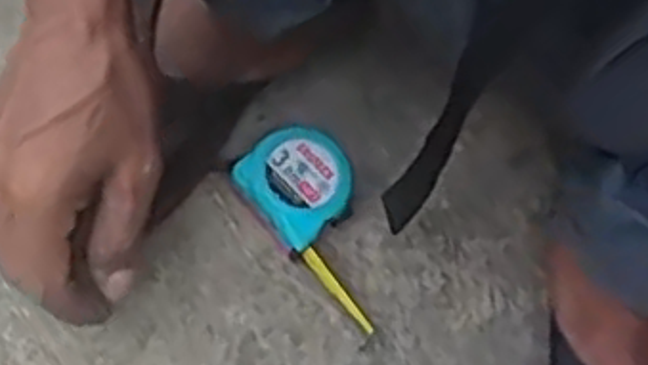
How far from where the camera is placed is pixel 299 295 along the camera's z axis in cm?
57.4

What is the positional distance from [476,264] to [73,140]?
25.6 centimetres

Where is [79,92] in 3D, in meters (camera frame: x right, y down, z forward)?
(-0.103, -0.038, 0.440)

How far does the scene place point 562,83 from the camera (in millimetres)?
477

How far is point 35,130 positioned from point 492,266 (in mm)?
276

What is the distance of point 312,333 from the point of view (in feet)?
1.858

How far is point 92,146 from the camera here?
1.445ft

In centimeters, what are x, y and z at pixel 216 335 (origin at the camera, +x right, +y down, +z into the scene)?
(-5.5, 7.8, 55.4)

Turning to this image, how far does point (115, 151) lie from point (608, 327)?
0.251 m

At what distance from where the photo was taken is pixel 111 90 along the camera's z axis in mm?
442

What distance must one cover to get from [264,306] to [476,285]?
117mm

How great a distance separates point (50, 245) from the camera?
446 millimetres

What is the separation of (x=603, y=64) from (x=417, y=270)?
0.195m

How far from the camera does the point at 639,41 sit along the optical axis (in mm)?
406

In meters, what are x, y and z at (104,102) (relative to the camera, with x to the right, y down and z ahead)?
(-0.092, -0.034, 0.441)

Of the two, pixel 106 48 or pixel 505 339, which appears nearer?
pixel 106 48

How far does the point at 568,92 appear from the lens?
47.9 centimetres

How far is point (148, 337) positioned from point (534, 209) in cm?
23.1

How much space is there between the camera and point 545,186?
2.086 feet
